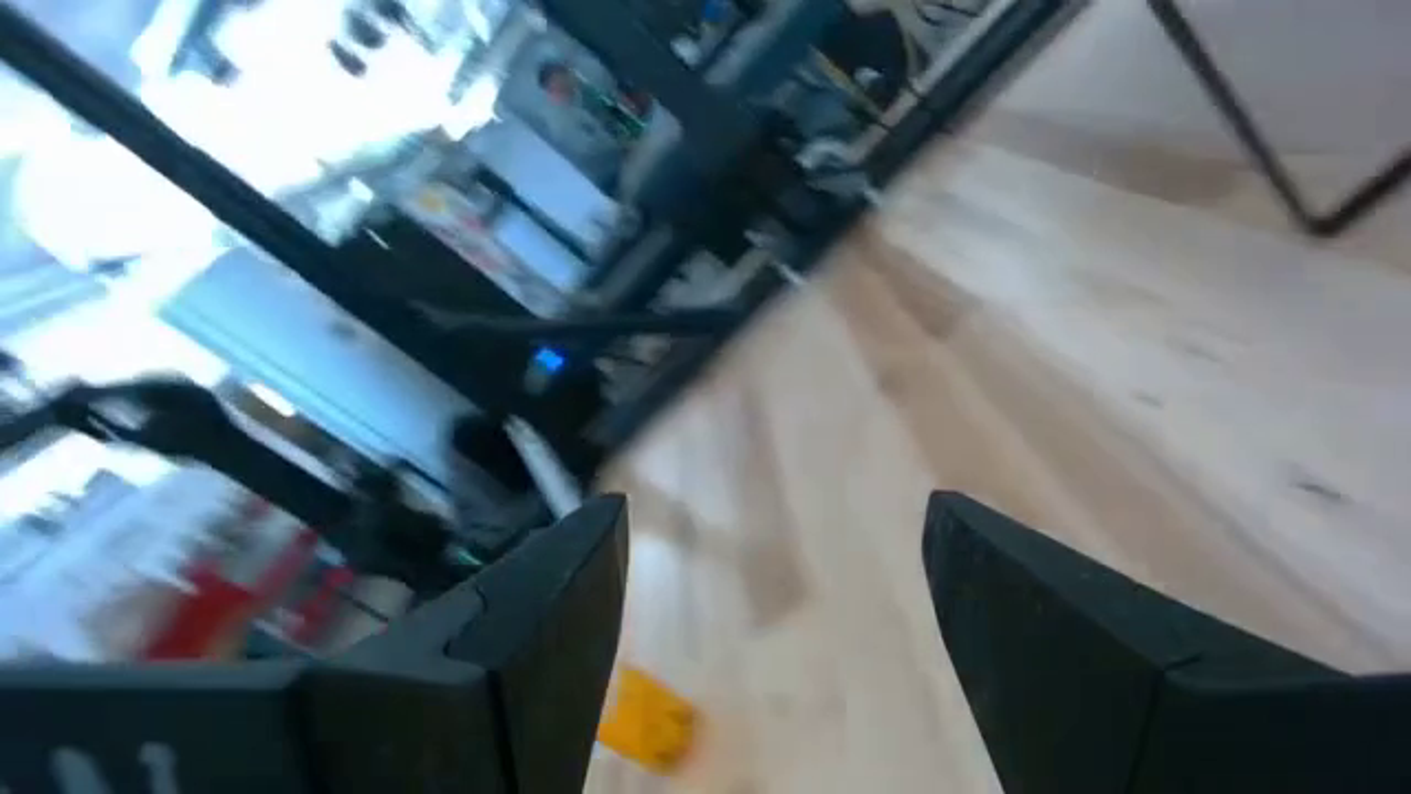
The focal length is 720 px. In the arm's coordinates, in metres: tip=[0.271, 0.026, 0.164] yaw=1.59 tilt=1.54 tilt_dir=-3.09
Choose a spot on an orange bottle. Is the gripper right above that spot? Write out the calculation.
Orange bottle: pixel (647, 713)
Going straight down, the gripper lands: below the picture
Offset right in the picture ≈ -0.211 m
Offset up in the picture ≈ 0.189 m
Picture right, in the arm's axes = (cos(yaw), sin(yaw)) = (cos(1.59), sin(1.59)) = (-0.019, 1.000)
Picture up, in the arm's axes = (-sin(yaw), cos(yaw)) = (-1.000, -0.019)
Move = offset right × picture right + offset up × picture up = -0.211 × (-0.019, 1.000) + 0.189 × (-1.000, -0.019) = (-0.185, -0.215) m
Goal = tip + move = (0.271, 0.026) + (-0.185, -0.215) = (0.086, -0.189) m
Length of the move = √((-0.185)² + (-0.215)²) = 0.284 m
Lined up (within 0.02 m)? 0.284 ≥ 0.02, so no
